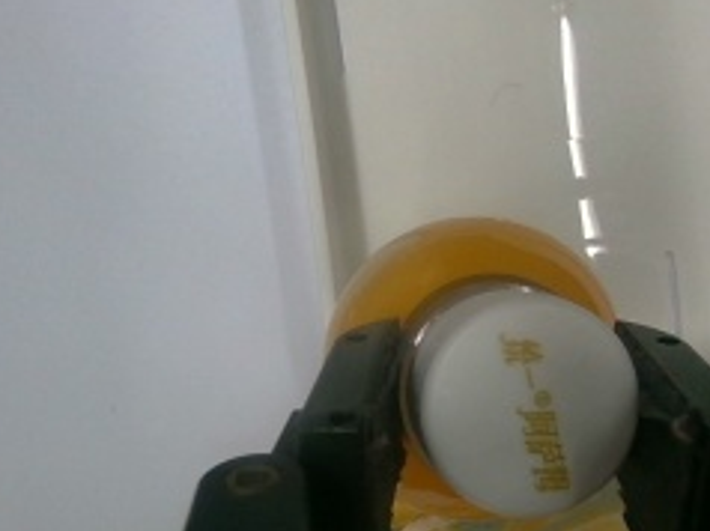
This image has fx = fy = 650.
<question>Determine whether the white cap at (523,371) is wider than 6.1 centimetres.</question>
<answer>No</answer>
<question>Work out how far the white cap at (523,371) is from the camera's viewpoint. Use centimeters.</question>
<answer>8.8 centimetres</answer>
